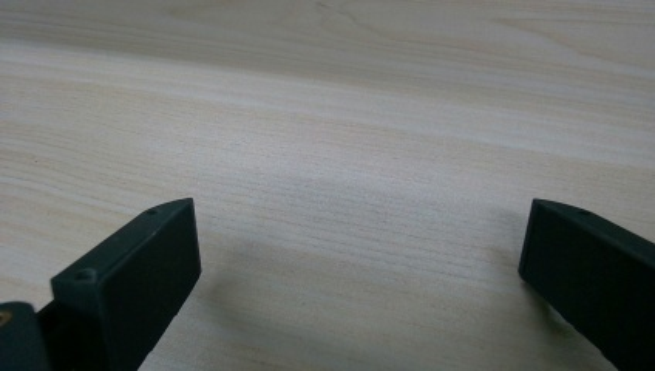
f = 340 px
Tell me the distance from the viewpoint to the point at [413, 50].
approximately 19.7 cm

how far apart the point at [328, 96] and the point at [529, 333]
approximately 13.8 cm

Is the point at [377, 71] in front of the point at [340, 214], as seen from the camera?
no

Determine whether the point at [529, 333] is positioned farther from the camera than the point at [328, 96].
no

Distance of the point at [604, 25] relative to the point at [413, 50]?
approximately 11.5 cm

